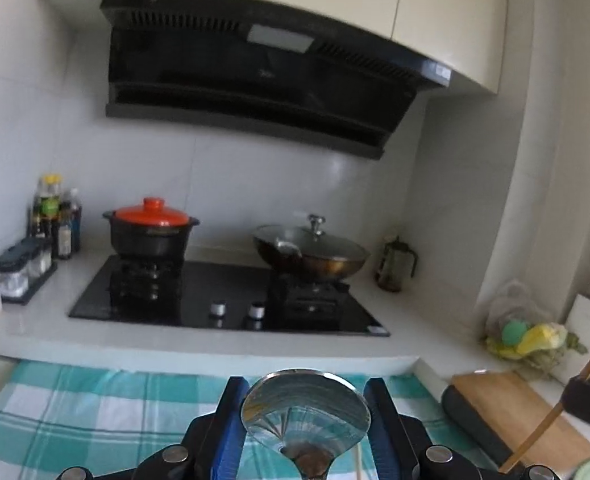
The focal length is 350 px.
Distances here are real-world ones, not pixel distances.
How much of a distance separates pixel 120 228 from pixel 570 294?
119.0cm

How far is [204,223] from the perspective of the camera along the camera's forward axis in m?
1.13

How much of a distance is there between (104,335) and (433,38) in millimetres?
1041

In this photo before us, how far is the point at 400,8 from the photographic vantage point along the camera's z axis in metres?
0.73

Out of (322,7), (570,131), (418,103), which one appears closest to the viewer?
(322,7)

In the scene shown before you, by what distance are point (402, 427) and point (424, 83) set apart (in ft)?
3.29

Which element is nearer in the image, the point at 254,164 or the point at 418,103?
the point at 254,164

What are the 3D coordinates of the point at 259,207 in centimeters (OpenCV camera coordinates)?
(-11.8, -11.0, 116.7)

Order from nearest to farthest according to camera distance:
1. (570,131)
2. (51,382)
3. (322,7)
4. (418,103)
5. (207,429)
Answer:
(207,429) → (51,382) → (322,7) → (570,131) → (418,103)

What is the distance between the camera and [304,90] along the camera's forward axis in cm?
95.0

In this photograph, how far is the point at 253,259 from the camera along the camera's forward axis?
118.5 centimetres

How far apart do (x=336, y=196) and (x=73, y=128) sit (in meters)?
0.93

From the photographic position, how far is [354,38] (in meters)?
0.75

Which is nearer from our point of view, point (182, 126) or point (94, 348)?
point (94, 348)

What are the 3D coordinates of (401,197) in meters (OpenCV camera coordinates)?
(0.399, -0.169, 1.291)

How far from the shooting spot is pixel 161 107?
91.3cm

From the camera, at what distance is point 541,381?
2.295 ft

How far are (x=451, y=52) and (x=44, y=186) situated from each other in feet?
3.97

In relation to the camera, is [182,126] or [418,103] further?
[418,103]

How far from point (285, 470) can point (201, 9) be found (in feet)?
2.98

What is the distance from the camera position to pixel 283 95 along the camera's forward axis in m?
0.95

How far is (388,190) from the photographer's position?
50.06 inches

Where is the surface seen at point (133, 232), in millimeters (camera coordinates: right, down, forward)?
(-369, -27, 750)
